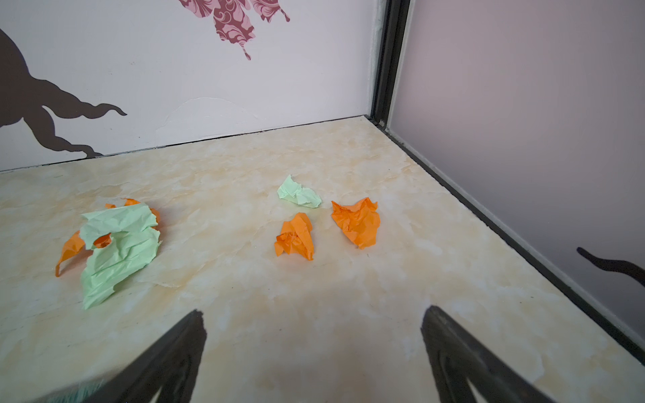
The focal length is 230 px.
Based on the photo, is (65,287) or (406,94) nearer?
(65,287)

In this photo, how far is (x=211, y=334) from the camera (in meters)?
0.173

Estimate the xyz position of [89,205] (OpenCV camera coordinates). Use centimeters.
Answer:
(-28.3, 1.7, 28.6)

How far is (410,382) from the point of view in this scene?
0.487ft

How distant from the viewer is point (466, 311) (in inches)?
7.06

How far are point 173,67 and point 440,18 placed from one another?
43.0cm

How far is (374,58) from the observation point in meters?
0.459

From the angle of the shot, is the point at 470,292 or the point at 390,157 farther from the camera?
the point at 390,157

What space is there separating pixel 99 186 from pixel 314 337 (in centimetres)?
35.0

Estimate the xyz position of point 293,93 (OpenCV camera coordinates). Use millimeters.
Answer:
(-40, -185, 456)

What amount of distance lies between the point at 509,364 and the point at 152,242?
1.004ft

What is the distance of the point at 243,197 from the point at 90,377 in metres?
0.187

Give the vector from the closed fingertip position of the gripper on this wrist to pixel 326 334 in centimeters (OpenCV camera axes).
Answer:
(1.1, 5.1, 7.7)

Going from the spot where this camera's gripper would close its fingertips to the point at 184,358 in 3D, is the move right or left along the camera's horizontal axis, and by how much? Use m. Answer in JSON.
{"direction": "left", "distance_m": 0.045}

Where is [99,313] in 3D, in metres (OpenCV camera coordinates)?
(-0.177, 0.095, 0.188)

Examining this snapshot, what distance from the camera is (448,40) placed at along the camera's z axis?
33.0cm

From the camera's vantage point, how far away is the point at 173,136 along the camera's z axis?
431 mm

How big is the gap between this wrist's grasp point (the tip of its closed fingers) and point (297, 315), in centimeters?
9.8

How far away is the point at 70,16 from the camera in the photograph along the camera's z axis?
318 mm

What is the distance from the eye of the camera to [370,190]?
29.2 centimetres

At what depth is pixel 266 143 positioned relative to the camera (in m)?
0.392

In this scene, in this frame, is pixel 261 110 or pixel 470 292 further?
pixel 261 110

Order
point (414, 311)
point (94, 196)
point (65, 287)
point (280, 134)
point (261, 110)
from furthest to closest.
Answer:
point (261, 110) > point (280, 134) > point (94, 196) > point (65, 287) > point (414, 311)

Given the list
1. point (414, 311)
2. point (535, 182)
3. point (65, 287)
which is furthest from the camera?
point (535, 182)

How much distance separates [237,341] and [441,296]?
167 millimetres

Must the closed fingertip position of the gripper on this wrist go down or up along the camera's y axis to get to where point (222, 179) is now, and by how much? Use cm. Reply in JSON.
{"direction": "up", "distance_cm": 6.7}

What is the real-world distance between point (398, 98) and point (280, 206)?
342mm
